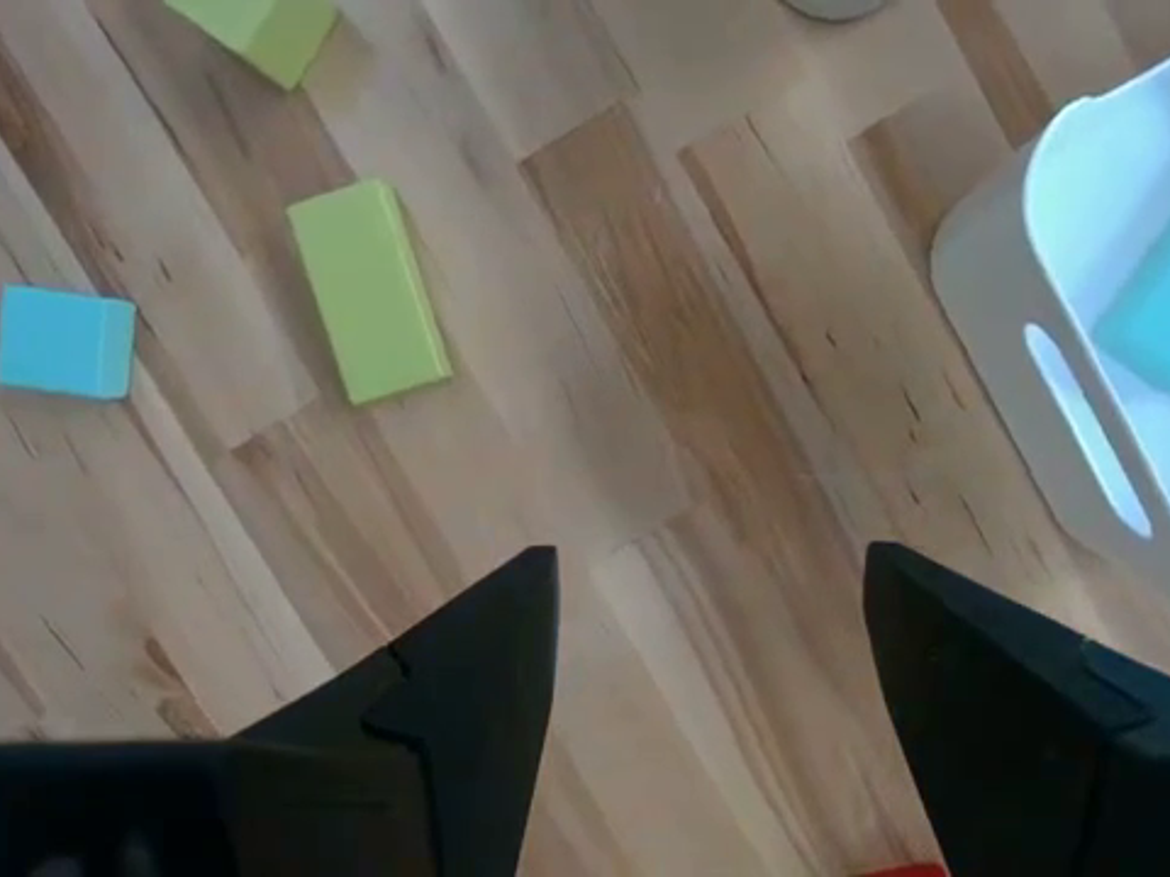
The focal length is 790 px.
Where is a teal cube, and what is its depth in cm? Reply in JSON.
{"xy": [62, 344], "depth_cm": 23.1}
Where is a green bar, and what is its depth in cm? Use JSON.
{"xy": [369, 291], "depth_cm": 23.0}
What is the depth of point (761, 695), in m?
0.26
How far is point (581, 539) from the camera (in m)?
0.25
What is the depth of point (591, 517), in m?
0.25
